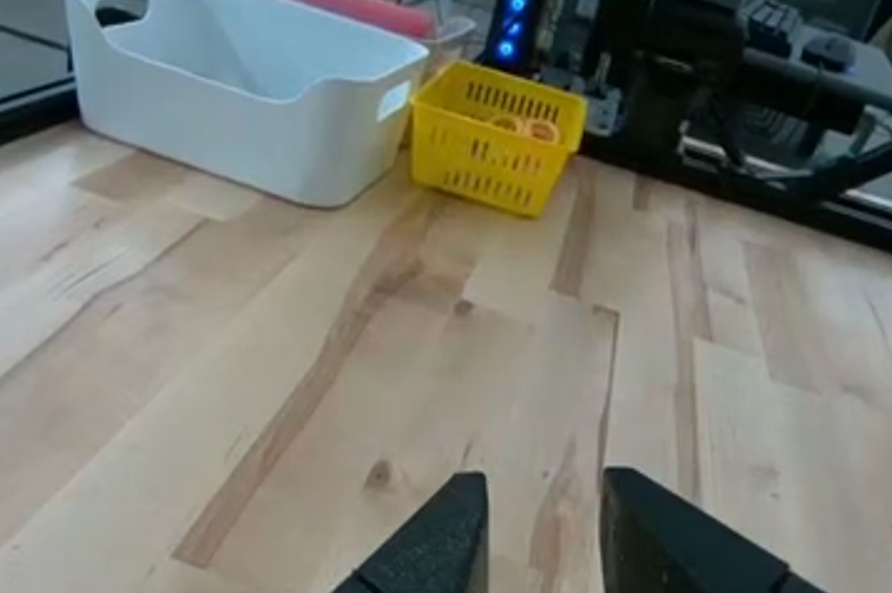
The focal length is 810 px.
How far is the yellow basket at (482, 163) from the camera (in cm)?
52.1
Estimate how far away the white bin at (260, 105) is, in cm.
47.1
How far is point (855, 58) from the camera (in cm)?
114.8
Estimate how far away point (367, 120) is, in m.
0.474
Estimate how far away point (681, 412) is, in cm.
39.5
